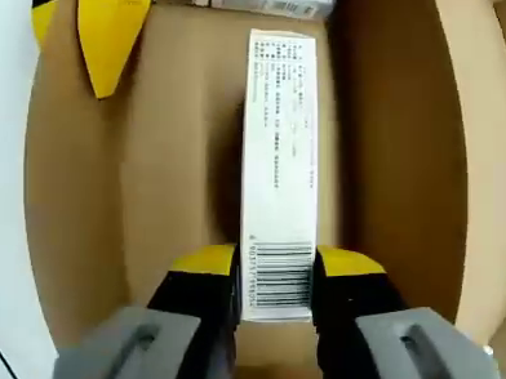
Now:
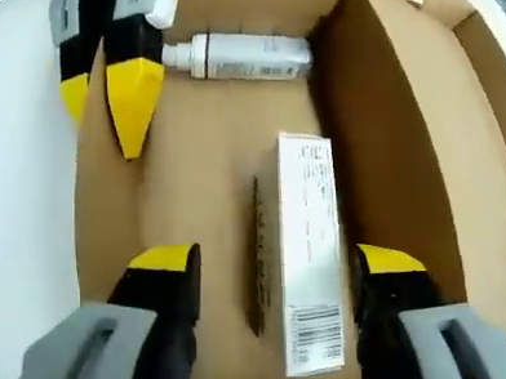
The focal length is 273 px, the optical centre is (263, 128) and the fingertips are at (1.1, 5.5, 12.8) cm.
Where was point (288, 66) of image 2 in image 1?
[306, 4]
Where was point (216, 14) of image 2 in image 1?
out of view
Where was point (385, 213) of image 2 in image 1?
[393, 183]
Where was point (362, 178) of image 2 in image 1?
[374, 141]
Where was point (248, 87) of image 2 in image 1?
[257, 22]
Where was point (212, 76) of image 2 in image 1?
[216, 6]
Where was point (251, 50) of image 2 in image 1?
out of view
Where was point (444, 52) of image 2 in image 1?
[483, 24]
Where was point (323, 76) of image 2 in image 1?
[346, 24]
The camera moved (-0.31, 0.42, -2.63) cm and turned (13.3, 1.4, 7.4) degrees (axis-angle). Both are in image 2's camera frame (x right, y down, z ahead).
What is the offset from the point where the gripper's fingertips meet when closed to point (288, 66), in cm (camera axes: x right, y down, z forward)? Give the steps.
Same point in image 1: (306, 4)
Lens distortion: too large to triangulate
Estimated depth ≈ 20.5 cm
Right of the camera = (x − centre x) × depth / focal length = (288 − 263) × 20.5 / 273 = 1.9 cm
Down from the camera = (y − centre y) × depth / focal length = (66 − 128) × 20.5 / 273 = -4.7 cm
From the fingertips = (right, down, depth) − fingertips = (1.9, -4.7, 20.5) − (1.1, 5.5, 12.8) = (0.8, -10.2, 7.7) cm
Between the fingers? no
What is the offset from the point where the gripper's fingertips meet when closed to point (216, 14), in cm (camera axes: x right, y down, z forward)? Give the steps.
Same point in image 1: out of view, so can't triangulate
Estimated depth ≈ 18.3 cm
Right of the camera ≈ -3.4 cm
Down from the camera ≈ -8.3 cm
From the fingertips = (right, down, depth) − fingertips = (-3.4, -8.3, 18.3) − (1.1, 5.5, 12.8) = (-4.5, -13.8, 5.5) cm
Between the fingers? no
